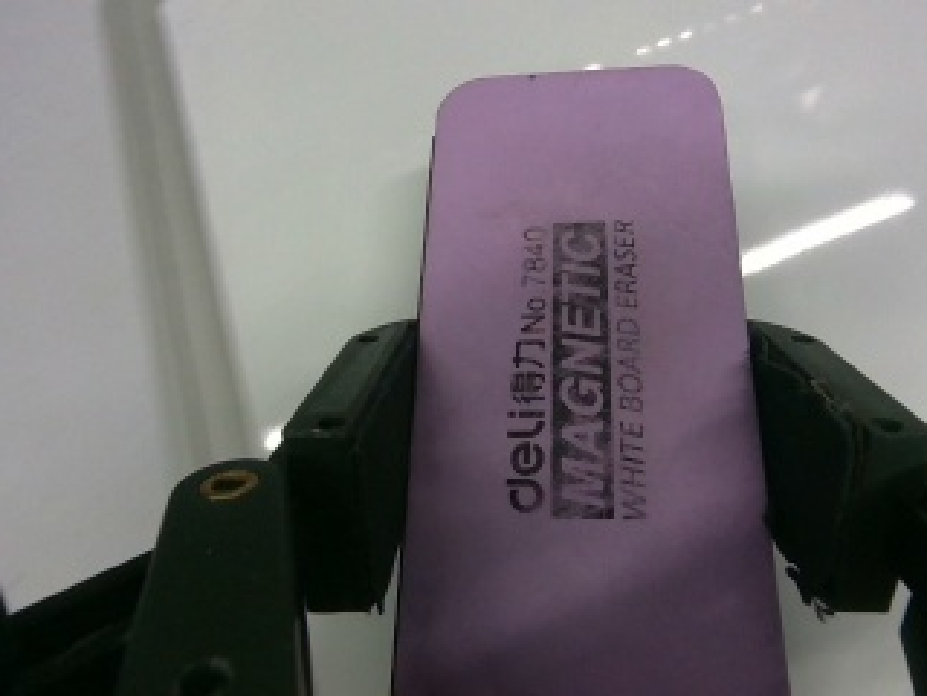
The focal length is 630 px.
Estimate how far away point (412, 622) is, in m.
0.08
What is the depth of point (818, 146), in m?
0.14
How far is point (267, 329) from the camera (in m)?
0.14
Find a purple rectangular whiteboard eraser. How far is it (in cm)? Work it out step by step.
Position in the image: (589, 572)
Opposite edges: (418, 381), (748, 381)
Apparent span = 748 − 418 = 330 px
Actual span ≈ 4.4 cm
Distance from the camera = focal length × actual span / apparent span = 630 × 4.4 / 330 = 8.4 cm
